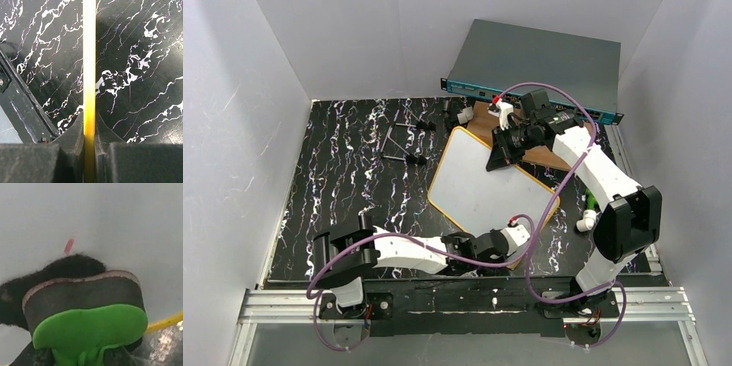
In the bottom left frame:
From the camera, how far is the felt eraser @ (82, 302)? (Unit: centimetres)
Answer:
around 12.1 cm
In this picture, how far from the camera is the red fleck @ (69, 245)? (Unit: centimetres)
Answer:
around 12.3 cm
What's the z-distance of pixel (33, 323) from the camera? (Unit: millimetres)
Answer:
around 124 mm
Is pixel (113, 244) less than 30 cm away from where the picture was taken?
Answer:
yes
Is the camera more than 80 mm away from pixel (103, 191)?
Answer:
yes
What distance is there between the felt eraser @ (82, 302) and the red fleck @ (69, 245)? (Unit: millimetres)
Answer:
around 18 mm
